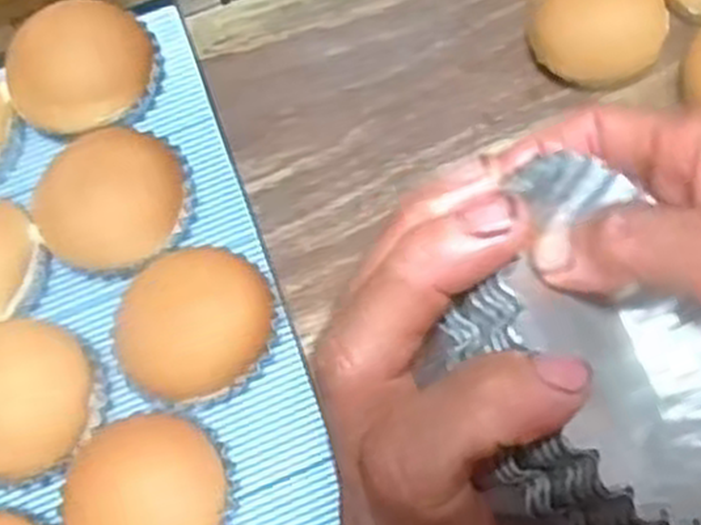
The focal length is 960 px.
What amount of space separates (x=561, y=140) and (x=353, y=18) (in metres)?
0.476

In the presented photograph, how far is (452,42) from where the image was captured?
28.08 inches

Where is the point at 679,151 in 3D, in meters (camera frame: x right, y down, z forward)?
(0.097, -0.033, 0.269)

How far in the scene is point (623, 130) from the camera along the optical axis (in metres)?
0.282

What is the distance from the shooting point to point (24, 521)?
593 millimetres

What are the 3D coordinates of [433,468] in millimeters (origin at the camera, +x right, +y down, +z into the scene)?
(17, 40, 187)

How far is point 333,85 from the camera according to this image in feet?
2.391

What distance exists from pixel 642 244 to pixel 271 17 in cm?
55.8

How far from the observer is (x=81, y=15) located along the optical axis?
0.674 meters

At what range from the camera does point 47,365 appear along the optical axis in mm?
618

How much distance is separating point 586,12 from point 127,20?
0.313 metres

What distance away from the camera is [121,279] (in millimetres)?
673

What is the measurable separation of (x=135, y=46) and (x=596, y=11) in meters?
0.315

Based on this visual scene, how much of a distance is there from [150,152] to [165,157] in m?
0.013

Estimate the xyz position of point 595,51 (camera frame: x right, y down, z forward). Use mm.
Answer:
(172, -148, 650)

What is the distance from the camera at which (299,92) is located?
2.406 feet

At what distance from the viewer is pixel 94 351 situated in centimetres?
64.9
